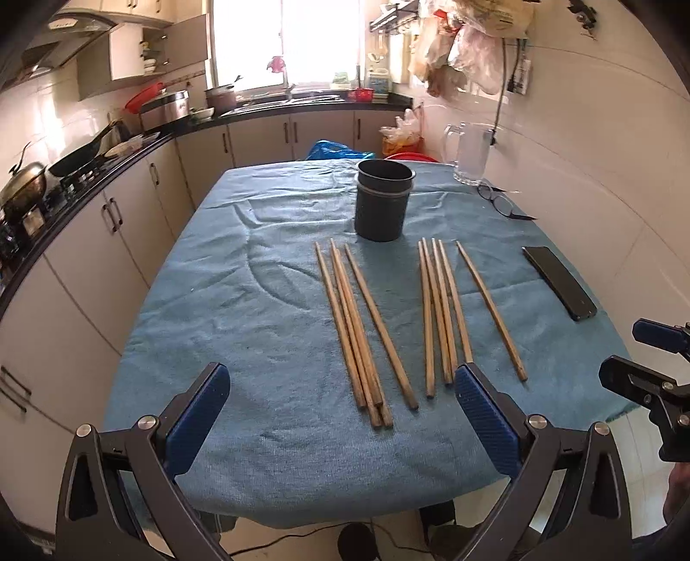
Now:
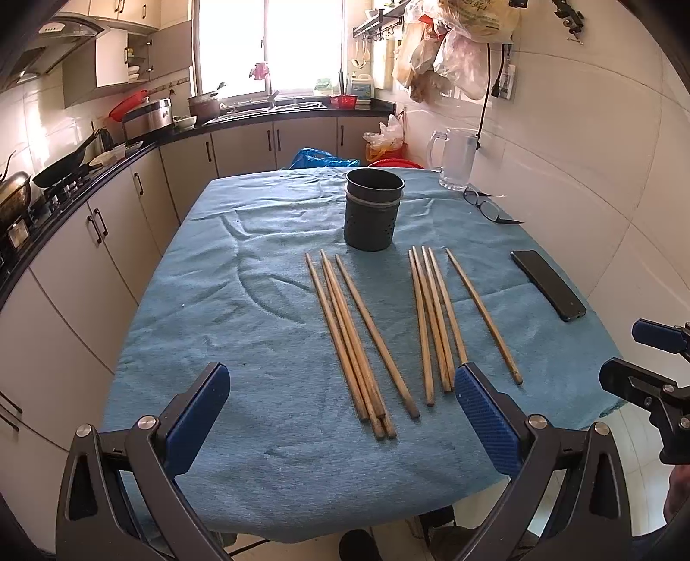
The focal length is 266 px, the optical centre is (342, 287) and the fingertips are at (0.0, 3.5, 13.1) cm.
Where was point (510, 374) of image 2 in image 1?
[515, 370]
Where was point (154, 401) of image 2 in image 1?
[159, 380]
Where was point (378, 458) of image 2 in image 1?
[373, 448]
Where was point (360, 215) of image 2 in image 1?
[370, 205]
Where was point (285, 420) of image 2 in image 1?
[284, 404]
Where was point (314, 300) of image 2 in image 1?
[321, 288]
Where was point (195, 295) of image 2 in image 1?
[204, 280]
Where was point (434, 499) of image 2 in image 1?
[428, 494]
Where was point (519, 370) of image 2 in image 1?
[524, 367]
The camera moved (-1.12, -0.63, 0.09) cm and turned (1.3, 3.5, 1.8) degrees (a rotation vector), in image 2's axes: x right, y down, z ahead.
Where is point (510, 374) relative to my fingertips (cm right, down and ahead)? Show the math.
Same point in image 1: (515, 370)
Lens distortion: large, but it mostly cancels out here
With the camera's turn undone = (515, 370) rotated by (-1.3, -3.5, -1.8) degrees = (496, 368)
Parallax in x = 496 - 510 = -14 px
Pixels from centre = 496 - 342 = 154 px
Depth = (focal length · move right - pixels from centre · move ahead) / parallax = (266 · (-1.12) - 154 · 0.09) / (-14) = (-297.92 - 13.86) / (-14) = -311.78 / (-14) = 22.3 cm
Right of the camera ≈ 17.3 cm
Down from the camera ≈ 8.9 cm
Offset = (right, down, depth) - fingertips = (17.3, 8.9, 22.3) - (0.0, 3.5, 13.1) = (17.3, 5.4, 9.2) cm
Between the fingers? no
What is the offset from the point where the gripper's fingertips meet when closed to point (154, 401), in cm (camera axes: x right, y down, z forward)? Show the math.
Same point in image 1: (159, 380)
Lens distortion: too large to triangulate
Depth by eye ≈ 19.5 cm
Right of the camera ≈ -18.6 cm
Down from the camera ≈ 11.2 cm
Offset = (right, down, depth) - fingertips = (-18.6, 11.2, 19.5) - (0.0, 3.5, 13.1) = (-18.6, 7.7, 6.4) cm
Between the fingers? no
